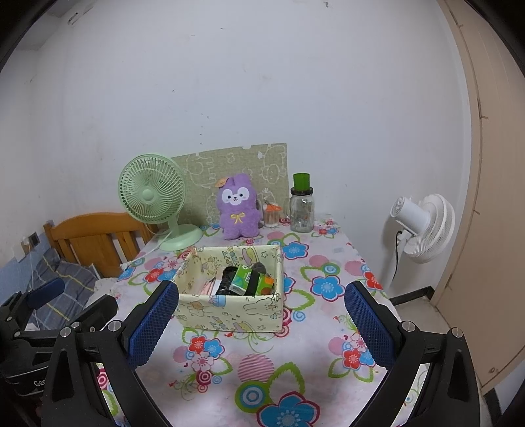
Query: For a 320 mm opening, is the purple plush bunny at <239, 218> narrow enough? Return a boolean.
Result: True
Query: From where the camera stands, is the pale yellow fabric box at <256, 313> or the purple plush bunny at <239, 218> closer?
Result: The pale yellow fabric box.
